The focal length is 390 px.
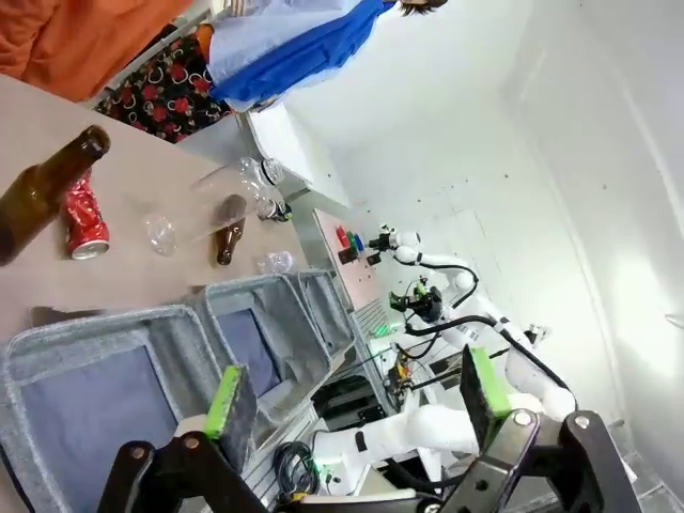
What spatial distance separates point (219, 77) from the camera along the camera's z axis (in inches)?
42.15

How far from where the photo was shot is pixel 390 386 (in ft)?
7.560

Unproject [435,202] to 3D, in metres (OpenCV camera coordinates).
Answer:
(0.844, -0.540, 3.418)

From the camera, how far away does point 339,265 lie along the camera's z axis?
2.222 metres

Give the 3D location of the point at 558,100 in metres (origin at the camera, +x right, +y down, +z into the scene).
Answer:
(1.679, -1.252, 2.507)

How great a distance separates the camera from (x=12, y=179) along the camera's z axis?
1.056 ft

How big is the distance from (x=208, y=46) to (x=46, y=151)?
775 mm

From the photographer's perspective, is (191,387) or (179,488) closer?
(179,488)

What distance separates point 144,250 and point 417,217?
3115 mm

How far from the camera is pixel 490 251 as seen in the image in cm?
326.7

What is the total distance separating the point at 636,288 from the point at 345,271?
7.213 ft

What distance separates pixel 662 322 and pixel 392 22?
108.11 inches

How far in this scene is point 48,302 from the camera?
334 millimetres

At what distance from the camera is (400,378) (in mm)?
2452

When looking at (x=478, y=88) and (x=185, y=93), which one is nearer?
(x=185, y=93)

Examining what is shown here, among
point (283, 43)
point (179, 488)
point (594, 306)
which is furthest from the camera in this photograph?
point (594, 306)

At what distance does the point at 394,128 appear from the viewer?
3.438m

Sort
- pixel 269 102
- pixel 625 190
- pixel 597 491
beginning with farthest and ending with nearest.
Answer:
pixel 625 190 → pixel 269 102 → pixel 597 491

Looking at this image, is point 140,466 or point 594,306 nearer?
point 140,466

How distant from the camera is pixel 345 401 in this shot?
231.0 cm

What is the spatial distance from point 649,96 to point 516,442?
2.465 m

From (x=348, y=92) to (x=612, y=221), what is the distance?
2.220 meters

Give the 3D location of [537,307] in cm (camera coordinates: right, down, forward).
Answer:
(172.7, 40.0, 313.2)
